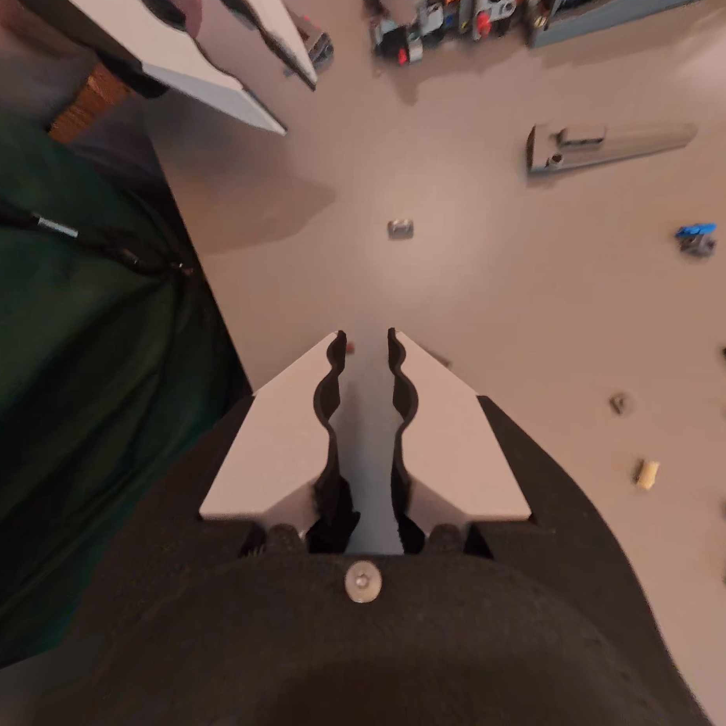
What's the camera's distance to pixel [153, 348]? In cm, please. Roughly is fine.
19 cm
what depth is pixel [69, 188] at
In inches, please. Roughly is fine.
8 in
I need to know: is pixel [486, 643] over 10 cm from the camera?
no
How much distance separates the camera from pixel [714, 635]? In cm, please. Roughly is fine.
13 cm
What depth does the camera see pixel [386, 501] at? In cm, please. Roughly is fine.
16 cm
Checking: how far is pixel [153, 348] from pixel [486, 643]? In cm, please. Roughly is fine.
21 cm
